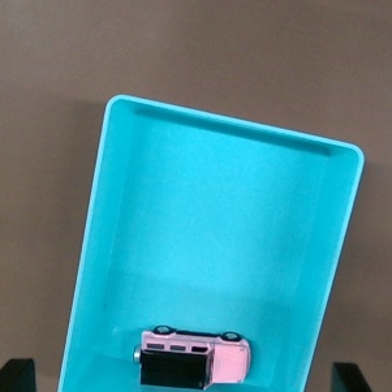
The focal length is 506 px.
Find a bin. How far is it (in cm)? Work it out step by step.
Location: (94, 267)
Opposite edges: (82, 250), (327, 301)
Size in the image = √((327 - 82)² + (301 - 250)²) = 250 px
Physical size ≈ 24.3 cm
Distance = focal length × physical size / size in the image = 506 × 24.3 / 250 = 49.2 cm
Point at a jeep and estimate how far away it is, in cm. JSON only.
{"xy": [194, 358], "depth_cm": 55.1}
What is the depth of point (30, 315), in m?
0.596
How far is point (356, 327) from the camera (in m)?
0.593
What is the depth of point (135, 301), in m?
0.591
